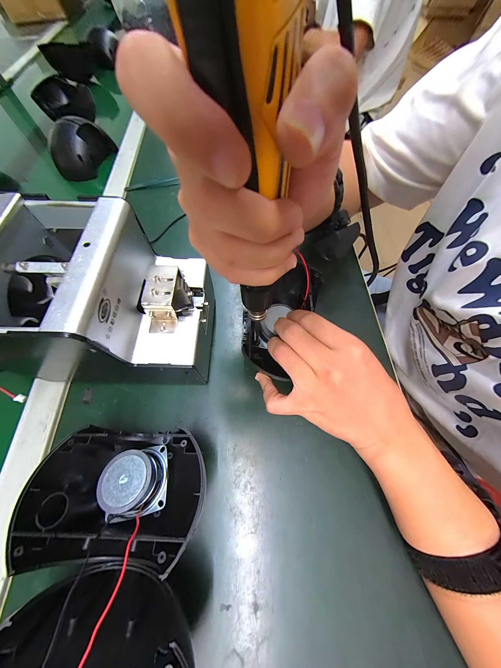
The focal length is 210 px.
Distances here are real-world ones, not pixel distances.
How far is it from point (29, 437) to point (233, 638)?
26.8 centimetres

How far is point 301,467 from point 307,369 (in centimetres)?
12.6

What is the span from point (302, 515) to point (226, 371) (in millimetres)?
164

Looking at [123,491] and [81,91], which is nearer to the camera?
[123,491]

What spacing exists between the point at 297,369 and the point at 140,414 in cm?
19.0

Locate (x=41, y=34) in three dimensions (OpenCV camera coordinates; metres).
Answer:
(-0.887, -1.272, 0.902)

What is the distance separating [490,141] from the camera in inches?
7.65

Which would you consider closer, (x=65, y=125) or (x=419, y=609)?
(x=419, y=609)

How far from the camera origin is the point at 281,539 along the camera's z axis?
0.649 ft

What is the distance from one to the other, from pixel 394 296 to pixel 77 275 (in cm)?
40.1

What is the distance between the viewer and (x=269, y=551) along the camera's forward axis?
0.635ft

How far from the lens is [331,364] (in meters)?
0.15

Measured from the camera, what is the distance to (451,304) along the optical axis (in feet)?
0.72

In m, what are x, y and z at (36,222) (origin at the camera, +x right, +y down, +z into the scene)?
(-0.187, -0.098, 0.186)

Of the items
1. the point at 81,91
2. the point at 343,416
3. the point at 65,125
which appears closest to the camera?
the point at 343,416

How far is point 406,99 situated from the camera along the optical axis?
9.03 inches

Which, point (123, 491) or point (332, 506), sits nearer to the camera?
point (123, 491)

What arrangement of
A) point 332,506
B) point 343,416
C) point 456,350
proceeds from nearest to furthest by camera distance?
1. point 343,416
2. point 332,506
3. point 456,350

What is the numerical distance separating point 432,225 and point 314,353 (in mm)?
259

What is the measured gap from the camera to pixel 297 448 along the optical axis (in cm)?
22.7

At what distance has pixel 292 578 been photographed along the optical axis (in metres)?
0.19

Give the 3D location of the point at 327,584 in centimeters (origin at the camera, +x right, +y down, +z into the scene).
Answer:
(6.7, 21.9, 18.6)

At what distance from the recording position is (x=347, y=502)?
0.689 feet
